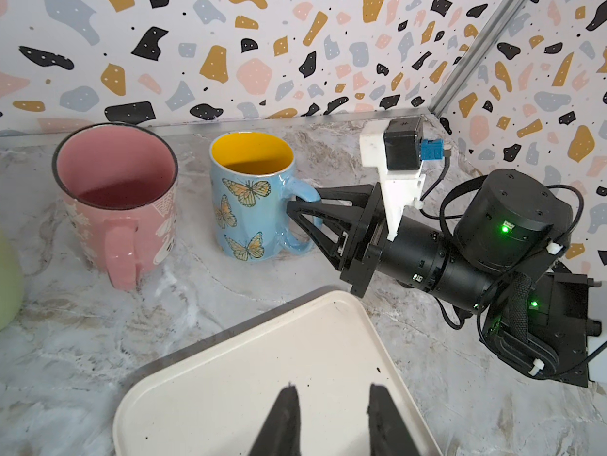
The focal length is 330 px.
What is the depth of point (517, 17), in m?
0.665
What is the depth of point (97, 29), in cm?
34.9
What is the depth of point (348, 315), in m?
0.412
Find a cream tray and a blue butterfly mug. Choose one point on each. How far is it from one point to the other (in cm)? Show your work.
Cream tray: pixel (205, 419), depth ≈ 30.0 cm
Blue butterfly mug: pixel (247, 203), depth ≈ 32.0 cm
Difference in the image plane ≈ 18.8 cm
Depth difference = 32.0 - 30.0 = 2.0 cm
Total distance = √(difference in the image plane² + depth difference²) = √(18.8² + 2.0²) = 18.9 cm
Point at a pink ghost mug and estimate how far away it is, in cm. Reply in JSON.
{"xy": [116, 197], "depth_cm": 32.9}
